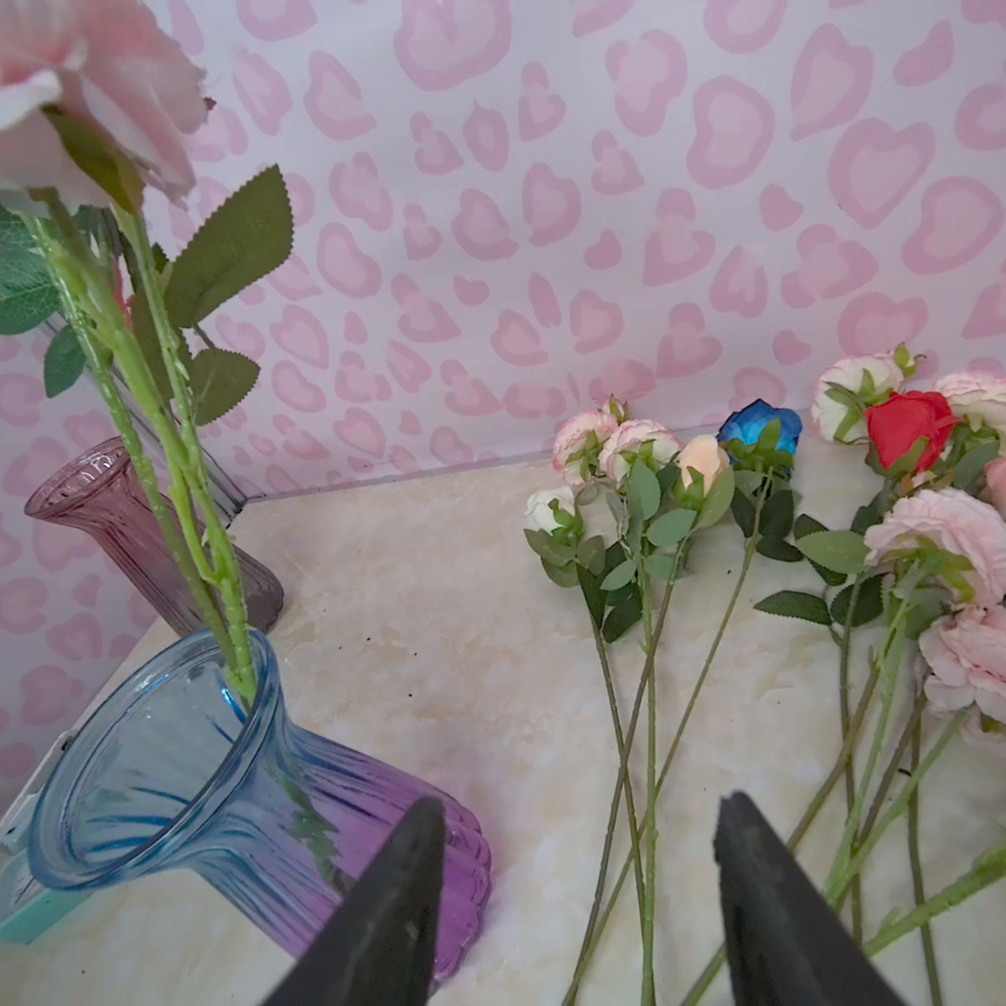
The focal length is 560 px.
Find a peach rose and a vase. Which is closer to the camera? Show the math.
Peach rose: pixel (991, 651), depth: about 29.4 cm
Vase: pixel (270, 811), depth: about 22.6 cm
Compare the depths: 22.6 < 29.4
Answer: vase
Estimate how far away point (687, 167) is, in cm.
46.8
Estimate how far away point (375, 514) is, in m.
0.697
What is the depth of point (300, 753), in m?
0.254
